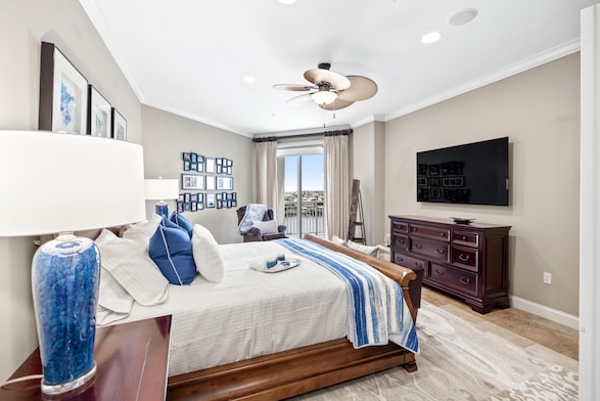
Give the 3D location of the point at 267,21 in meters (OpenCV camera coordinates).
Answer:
(-0.26, -1.44, 2.26)

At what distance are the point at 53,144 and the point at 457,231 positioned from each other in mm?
3450

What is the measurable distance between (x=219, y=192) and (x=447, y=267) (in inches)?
165

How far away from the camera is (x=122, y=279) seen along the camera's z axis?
5.07 feet

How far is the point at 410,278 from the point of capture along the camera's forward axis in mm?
1896

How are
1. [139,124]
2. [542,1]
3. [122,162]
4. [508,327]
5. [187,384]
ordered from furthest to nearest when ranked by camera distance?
[139,124], [508,327], [542,1], [187,384], [122,162]

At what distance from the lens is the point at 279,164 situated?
6.46m

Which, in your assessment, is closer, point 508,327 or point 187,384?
point 187,384

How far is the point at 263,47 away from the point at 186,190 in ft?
9.84

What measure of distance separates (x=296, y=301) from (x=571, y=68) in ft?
10.8

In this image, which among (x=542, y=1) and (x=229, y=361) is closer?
(x=229, y=361)

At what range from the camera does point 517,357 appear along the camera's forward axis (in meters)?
2.09

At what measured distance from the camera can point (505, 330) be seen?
8.22 feet

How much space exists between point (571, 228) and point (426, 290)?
1664 mm

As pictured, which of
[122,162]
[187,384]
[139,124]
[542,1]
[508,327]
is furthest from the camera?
[139,124]

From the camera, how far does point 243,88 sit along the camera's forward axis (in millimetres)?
3701

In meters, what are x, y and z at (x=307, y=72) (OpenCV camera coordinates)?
(0.07, -1.15, 2.51)

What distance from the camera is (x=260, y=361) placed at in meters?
1.59

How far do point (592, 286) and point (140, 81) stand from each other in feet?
14.5

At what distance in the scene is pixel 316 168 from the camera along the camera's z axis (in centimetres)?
630

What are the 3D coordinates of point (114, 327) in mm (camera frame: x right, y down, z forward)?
(-792, 546, 1214)

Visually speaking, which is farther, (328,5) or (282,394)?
(328,5)

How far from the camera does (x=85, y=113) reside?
1988 mm
